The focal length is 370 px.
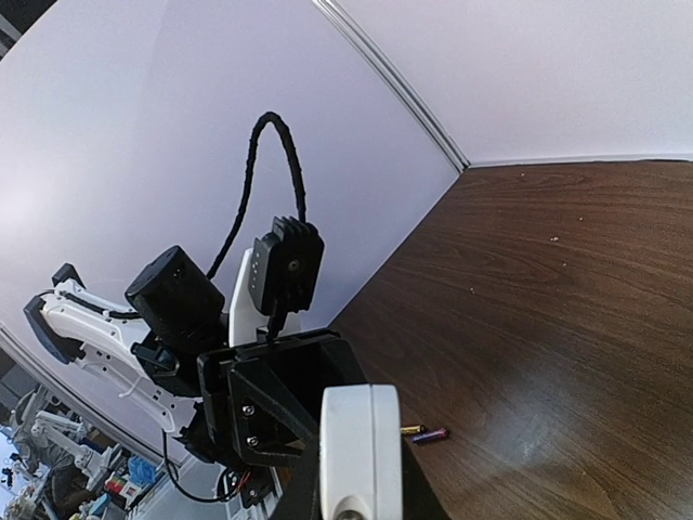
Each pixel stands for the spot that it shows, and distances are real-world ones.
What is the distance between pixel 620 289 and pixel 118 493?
1.169 metres

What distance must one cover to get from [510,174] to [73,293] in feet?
2.410

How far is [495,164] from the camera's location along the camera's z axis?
731 millimetres

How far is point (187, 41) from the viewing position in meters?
0.614

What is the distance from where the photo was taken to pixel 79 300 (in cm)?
34.5

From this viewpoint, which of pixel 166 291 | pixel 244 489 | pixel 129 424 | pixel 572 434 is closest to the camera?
pixel 166 291

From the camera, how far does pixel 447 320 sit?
0.503m

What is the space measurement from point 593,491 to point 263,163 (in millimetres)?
729

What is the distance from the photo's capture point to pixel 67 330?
345 millimetres

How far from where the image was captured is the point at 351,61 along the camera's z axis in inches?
29.38

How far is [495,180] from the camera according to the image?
67.7cm

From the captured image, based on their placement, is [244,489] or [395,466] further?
[244,489]

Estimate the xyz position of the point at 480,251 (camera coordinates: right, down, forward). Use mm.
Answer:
(203, -9, 559)

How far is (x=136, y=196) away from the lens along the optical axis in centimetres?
62.6

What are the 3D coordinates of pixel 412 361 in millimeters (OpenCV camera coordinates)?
(84, 144, 496)

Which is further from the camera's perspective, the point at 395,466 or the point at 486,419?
the point at 486,419

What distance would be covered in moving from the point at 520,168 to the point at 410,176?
0.875 feet

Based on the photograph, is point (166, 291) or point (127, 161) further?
point (127, 161)

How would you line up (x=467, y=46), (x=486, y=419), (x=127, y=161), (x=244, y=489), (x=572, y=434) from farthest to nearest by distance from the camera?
1. (x=127, y=161)
2. (x=467, y=46)
3. (x=244, y=489)
4. (x=486, y=419)
5. (x=572, y=434)

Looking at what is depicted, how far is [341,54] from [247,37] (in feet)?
0.696

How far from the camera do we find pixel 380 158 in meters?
0.800

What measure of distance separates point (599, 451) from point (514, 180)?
509mm

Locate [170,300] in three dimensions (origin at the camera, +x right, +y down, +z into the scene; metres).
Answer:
(-0.130, 0.031, 0.241)
